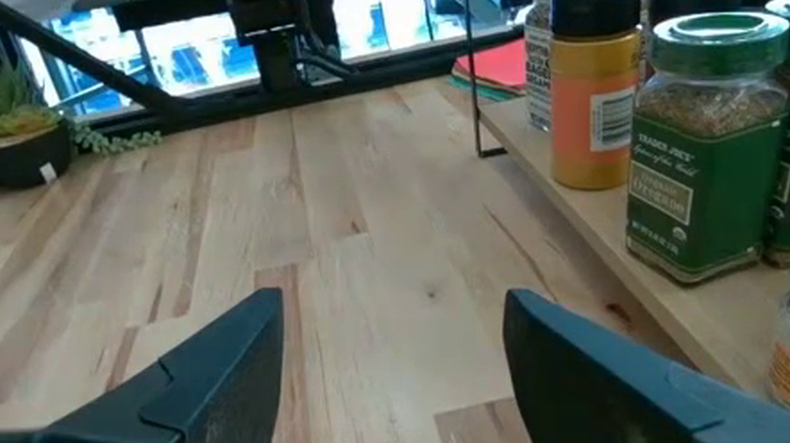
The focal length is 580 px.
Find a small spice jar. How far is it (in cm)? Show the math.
Position in the image: (712, 109)
Endpoints: (682, 281), (728, 13)
Size in pixels = sqrt((728 - 682)^2 + (281 - 13)^2) = 272 px
Real size ≈ 11.1 cm
Depth = focal length * real size / size in pixels = 580 * 11.1 / 272 = 23.7 cm
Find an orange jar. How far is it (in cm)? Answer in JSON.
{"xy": [596, 6], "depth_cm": 29.1}
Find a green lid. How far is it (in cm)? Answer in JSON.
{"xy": [722, 43], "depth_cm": 20.1}
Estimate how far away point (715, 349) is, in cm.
22.1
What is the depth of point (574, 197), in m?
0.338
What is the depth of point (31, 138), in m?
0.618
